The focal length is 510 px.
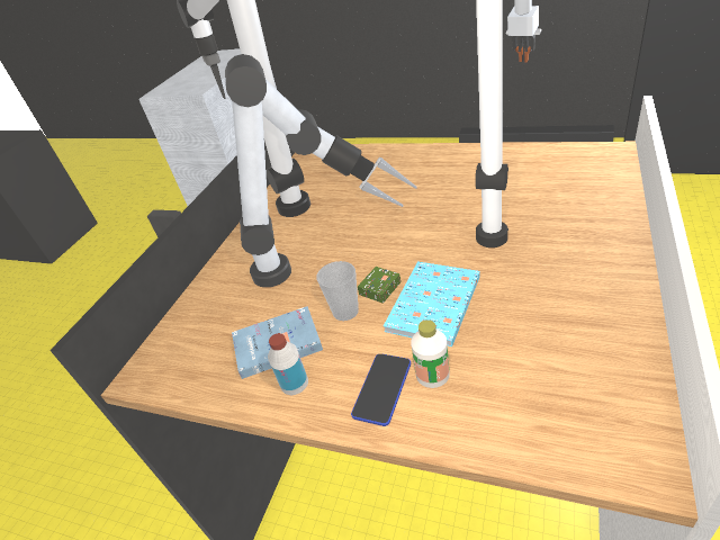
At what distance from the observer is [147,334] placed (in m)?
1.168

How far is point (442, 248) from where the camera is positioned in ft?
4.046

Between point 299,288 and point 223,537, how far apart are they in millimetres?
871

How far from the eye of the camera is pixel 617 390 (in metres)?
0.862

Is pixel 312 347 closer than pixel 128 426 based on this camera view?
Yes

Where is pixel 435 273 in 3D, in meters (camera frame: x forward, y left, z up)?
(1.139, -0.171, -0.009)

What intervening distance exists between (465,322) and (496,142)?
37.4cm

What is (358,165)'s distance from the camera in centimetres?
116.4

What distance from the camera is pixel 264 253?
3.841 feet

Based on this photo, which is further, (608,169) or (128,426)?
(608,169)

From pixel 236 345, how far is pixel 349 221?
496mm

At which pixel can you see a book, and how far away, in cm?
(433, 300), 107.5 cm

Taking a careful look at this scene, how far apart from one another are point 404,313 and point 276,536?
1.093 m

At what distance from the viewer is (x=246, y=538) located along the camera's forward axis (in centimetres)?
166.2

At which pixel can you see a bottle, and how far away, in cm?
(430, 356), 87.1 cm

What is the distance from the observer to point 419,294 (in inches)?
43.24

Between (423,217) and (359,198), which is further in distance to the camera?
(359,198)

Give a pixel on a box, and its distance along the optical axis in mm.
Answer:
(379,284), 1129 mm

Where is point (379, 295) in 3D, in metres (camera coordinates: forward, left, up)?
(1.107, -0.043, -0.055)

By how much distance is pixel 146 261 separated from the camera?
1.147 meters
